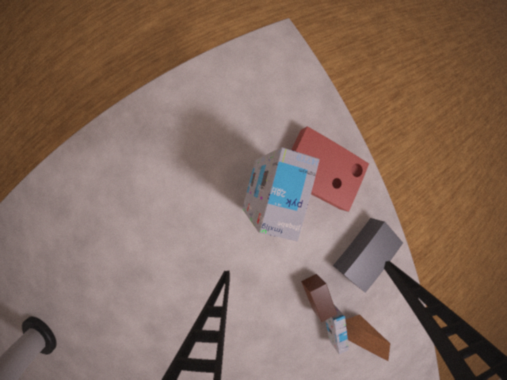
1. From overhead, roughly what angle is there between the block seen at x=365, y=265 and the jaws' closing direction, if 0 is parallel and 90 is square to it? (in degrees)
48
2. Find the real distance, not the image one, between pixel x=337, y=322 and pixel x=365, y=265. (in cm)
10.8
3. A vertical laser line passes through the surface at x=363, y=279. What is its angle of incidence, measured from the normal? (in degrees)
0
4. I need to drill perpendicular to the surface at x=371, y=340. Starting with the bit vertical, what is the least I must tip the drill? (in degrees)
71
